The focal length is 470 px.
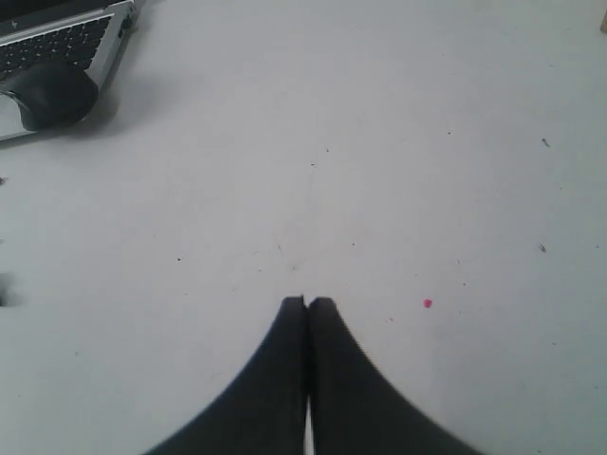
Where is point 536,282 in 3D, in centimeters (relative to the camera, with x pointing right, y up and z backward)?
(10.9, -3.6, -21.9)

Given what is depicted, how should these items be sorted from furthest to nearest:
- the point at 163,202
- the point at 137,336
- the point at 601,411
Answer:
the point at 163,202 → the point at 137,336 → the point at 601,411

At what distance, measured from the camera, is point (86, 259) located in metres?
0.30

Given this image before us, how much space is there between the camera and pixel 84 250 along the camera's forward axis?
1.014 ft

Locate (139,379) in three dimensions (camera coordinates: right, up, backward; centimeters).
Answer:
(-8.2, -8.8, -23.7)

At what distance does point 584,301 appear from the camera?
208 mm

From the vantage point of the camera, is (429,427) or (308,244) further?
(308,244)

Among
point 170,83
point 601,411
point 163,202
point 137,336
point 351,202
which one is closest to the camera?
point 601,411

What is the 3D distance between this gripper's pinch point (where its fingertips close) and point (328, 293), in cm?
12.4

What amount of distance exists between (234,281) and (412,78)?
198 mm

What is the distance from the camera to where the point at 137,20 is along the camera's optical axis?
0.53 meters

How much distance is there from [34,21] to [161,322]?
47.8cm

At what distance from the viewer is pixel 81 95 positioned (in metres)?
0.40

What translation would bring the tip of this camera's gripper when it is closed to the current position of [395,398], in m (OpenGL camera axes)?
(0.013, 0.001, 0.046)

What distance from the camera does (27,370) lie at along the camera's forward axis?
0.850 ft

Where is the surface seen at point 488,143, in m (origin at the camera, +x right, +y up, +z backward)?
(0.113, 0.038, -0.283)

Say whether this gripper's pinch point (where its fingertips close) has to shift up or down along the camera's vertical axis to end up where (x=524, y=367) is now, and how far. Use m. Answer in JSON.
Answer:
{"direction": "down", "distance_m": 0.036}

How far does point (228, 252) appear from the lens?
277 millimetres

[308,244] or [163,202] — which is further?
[163,202]

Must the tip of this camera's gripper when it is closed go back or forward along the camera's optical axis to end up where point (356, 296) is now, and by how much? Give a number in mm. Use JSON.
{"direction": "forward", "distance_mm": 118}

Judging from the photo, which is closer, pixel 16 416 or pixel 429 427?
pixel 429 427

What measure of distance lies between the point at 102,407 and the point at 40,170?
230 millimetres

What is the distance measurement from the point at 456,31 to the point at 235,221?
0.23m

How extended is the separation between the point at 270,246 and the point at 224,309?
0.146 feet

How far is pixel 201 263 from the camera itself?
0.907ft

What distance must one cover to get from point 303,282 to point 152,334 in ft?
0.28

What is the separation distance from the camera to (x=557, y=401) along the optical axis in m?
0.19
